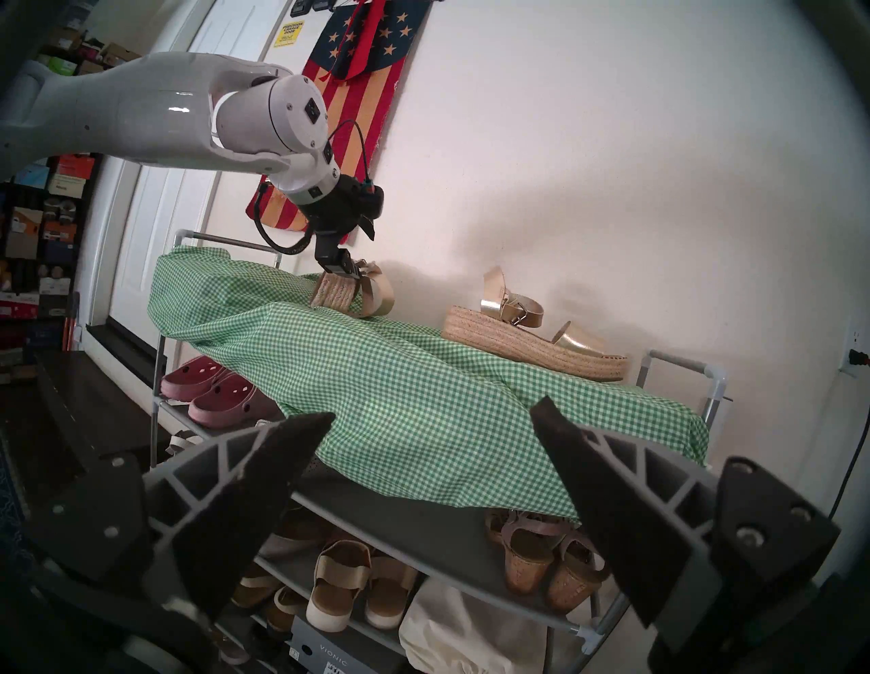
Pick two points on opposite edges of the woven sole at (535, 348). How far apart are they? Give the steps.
True span ≈ 24.3 cm
Edges: (445, 320), (624, 376)
Span in the image = √((624 − 445)² + (376 − 320)²) = 188 px
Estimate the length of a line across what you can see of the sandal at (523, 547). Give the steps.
True span ≈ 7.2 cm
Edges: (501, 536), (552, 562)
Span in the image = √((552 − 501)² + (562 − 536)²) = 57 px
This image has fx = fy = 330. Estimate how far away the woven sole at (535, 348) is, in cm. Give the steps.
Depth = focal length × true span ÷ span in the image = 330 × 24.3 ÷ 188 = 42.7 cm
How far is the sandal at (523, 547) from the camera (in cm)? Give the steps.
Depth = focal length × true span ÷ span in the image = 330 × 7.2 ÷ 57 = 41.7 cm
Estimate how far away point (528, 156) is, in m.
0.65
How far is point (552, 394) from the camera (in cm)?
32.4
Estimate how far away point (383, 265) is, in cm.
76.4
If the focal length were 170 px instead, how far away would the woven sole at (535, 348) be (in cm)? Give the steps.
Depth = focal length × true span ÷ span in the image = 170 × 24.3 ÷ 188 = 22.0 cm
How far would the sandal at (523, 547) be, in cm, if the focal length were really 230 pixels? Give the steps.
Depth = focal length × true span ÷ span in the image = 230 × 7.2 ÷ 57 = 29.1 cm
